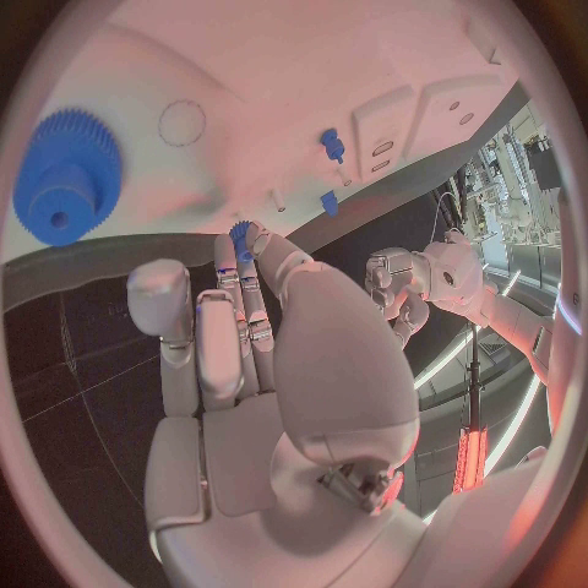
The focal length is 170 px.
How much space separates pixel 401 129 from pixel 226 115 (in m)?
0.150

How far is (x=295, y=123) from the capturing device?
3.35 inches

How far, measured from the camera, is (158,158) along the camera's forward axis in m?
0.061

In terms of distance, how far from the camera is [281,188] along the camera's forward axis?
0.155 m

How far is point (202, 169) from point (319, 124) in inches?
3.26

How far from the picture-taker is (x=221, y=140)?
7.5 cm

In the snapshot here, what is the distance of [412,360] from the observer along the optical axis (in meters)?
0.958

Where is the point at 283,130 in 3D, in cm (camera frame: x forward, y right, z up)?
(8.8, -0.3, 8.5)

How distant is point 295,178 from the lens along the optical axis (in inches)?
5.83

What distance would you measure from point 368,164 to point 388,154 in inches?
1.03

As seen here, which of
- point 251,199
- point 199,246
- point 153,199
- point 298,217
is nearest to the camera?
point 153,199

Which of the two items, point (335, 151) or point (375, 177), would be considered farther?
point (375, 177)

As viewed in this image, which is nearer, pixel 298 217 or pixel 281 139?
pixel 281 139

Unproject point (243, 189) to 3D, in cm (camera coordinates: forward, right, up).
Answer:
(12.9, -3.9, 7.2)

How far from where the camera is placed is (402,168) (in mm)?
195

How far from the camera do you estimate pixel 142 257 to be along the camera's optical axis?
5.50 inches

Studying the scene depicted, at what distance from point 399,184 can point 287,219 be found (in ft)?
0.813
